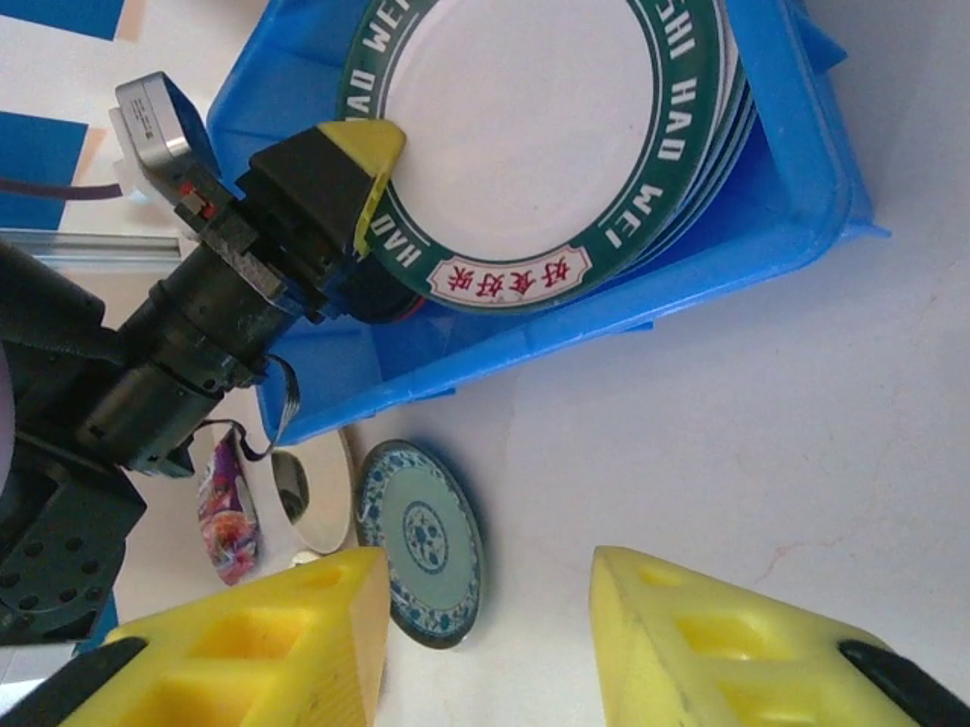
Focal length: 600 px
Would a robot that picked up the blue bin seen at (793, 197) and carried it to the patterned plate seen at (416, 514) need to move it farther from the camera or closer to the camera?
Farther
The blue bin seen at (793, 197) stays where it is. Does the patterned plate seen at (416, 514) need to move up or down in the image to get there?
Up
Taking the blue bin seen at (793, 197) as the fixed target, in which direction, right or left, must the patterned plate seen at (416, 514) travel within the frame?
Right
